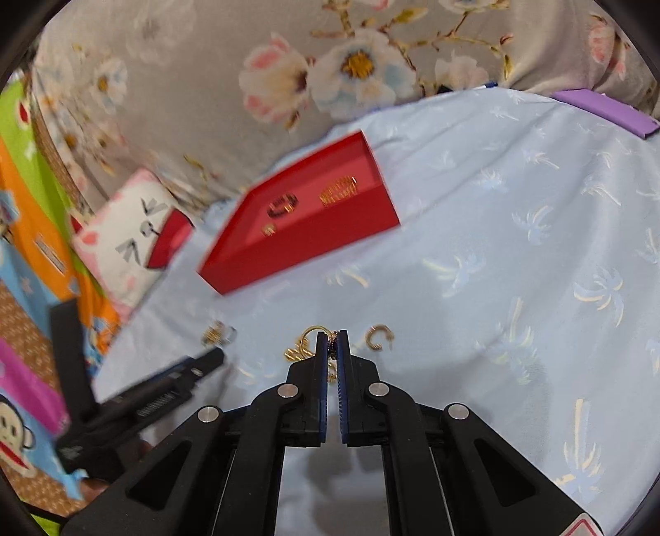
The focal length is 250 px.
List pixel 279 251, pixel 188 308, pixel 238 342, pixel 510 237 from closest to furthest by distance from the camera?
pixel 510 237
pixel 238 342
pixel 279 251
pixel 188 308

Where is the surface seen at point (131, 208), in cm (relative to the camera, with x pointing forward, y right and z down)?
(52.8, -55.4, -19.2)

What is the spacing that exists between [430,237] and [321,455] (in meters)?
0.183

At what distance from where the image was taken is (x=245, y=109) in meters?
0.465

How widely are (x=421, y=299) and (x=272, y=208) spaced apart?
13.73 inches

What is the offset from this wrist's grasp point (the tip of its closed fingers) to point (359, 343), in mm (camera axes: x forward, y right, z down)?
(40, 18, 8)

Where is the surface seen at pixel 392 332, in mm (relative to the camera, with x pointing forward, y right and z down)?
(162, 40, 36)

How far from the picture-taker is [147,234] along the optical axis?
53.8 centimetres

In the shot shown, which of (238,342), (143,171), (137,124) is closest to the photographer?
(238,342)

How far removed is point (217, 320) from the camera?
0.926 ft

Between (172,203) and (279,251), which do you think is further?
(172,203)

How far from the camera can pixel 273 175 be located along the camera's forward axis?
0.436 meters

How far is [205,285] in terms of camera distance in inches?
14.75

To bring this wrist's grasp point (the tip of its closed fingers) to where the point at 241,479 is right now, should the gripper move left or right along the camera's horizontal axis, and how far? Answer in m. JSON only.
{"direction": "left", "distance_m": 0.022}

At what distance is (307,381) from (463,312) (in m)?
0.109

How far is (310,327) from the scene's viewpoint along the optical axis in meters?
0.203

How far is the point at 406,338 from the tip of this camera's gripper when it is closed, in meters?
0.053

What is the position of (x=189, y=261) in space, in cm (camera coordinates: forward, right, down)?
(51.3, -32.0, -3.6)

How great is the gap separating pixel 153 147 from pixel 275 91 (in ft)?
1.263

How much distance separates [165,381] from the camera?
128mm

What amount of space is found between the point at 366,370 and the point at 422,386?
5.8cm

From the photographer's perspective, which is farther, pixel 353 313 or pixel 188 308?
pixel 188 308

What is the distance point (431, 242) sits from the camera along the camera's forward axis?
0.659 feet

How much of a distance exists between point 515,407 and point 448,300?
3.33 inches

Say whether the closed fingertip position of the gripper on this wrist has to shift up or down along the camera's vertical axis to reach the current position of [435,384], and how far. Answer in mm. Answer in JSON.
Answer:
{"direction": "down", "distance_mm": 22}

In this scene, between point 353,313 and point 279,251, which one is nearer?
point 353,313

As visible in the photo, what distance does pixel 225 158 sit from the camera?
0.572 m
